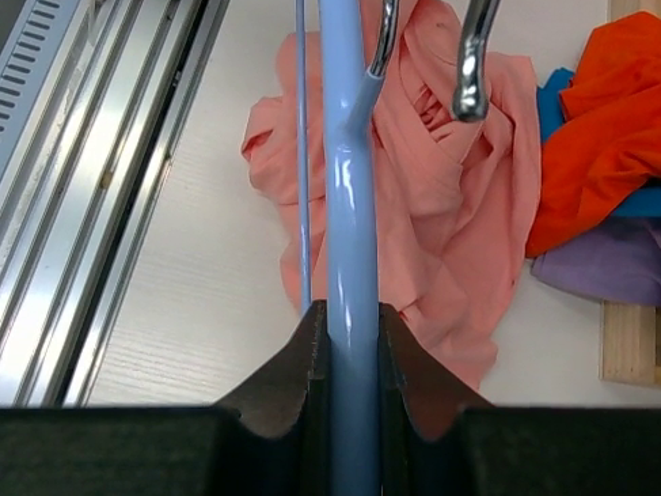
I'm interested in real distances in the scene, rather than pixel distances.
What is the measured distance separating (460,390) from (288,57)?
41.6cm

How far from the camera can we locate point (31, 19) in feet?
1.52

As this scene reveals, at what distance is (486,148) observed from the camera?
433 millimetres

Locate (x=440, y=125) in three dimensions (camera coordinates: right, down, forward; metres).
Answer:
(0.085, -0.094, 0.407)

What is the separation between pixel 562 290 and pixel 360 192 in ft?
1.32

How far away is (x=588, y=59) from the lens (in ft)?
1.62

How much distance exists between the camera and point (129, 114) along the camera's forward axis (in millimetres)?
458

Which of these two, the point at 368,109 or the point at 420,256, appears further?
the point at 420,256

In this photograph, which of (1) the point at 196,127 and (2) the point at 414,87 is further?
(1) the point at 196,127

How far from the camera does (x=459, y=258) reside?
18.11 inches

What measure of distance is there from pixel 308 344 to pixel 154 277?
1.149 feet

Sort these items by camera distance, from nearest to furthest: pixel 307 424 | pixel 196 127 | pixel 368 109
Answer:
pixel 307 424 < pixel 368 109 < pixel 196 127

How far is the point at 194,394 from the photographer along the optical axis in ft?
1.37

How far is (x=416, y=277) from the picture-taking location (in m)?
0.37

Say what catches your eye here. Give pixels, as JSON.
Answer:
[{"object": "hanger", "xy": [353, 188]}]

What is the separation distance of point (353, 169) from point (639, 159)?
34.3 centimetres

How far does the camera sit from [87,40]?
1.533 ft

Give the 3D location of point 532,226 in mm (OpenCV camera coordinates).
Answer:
(176, -19, 452)
